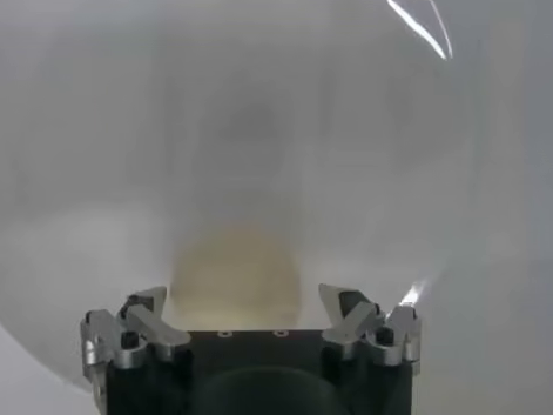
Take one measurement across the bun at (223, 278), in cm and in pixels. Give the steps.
Actual span ~ 8.3 cm
Edges: (172, 278), (299, 278)
Apparent span = 299 - 172 = 127 px
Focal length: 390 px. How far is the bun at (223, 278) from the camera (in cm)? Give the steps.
Distance from the camera = focal length * actual span / apparent span = 390 * 8.3 / 127 = 25.5 cm
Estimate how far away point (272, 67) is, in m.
0.24
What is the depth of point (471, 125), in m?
0.28
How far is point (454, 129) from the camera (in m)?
0.27
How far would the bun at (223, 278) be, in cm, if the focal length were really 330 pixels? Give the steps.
Distance from the camera = focal length * actual span / apparent span = 330 * 8.3 / 127 = 21.6 cm
